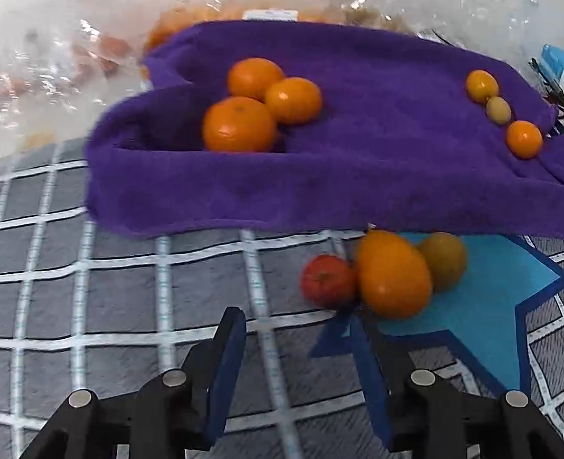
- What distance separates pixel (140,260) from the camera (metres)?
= 0.145
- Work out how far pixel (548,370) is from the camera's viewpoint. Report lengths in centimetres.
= 11.1
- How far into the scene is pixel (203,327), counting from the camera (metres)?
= 0.128
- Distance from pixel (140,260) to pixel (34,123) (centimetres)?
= 17.5
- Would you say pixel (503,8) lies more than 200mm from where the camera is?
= yes
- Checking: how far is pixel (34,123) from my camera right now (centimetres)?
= 19.6
